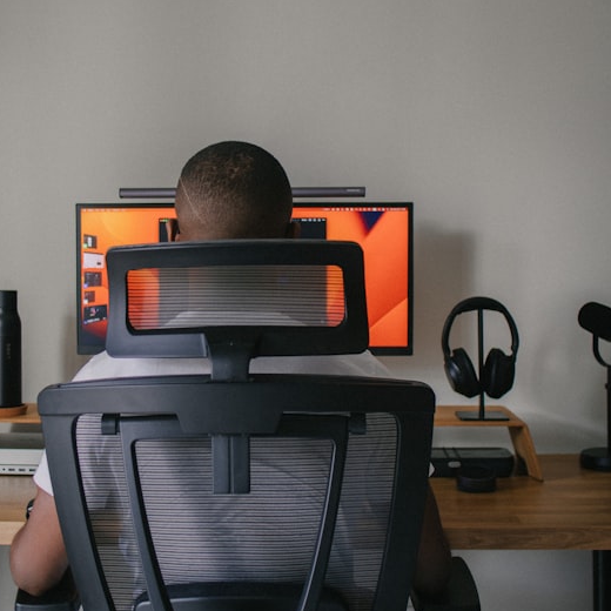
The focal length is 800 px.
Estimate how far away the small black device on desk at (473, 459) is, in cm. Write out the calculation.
Edge pixels: (430, 462), (515, 462)
Real size across the line of sight ≈ 19.8 cm
Size in pixels = 515 - 430 = 85 px
Depth = focal length × real size / size in pixels = 800 × 19.8 / 85 = 186.4 cm
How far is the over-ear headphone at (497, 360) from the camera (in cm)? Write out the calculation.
Edge pixels: (480, 296), (480, 396)
Real size across the line of sight ≈ 23.6 cm
Size in pixels = 396 - 296 = 100 px
Depth = focal length × real size / size in pixels = 800 × 23.6 / 100 = 188.8 cm
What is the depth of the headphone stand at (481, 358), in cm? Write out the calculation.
Edge pixels: (477, 309), (500, 420)
Real size across the line of sight ≈ 27.6 cm
Size in pixels = √((500 - 477)² + (420 - 309)²) = 113 px
Depth = focal length × real size / size in pixels = 800 × 27.6 / 113 = 195.4 cm
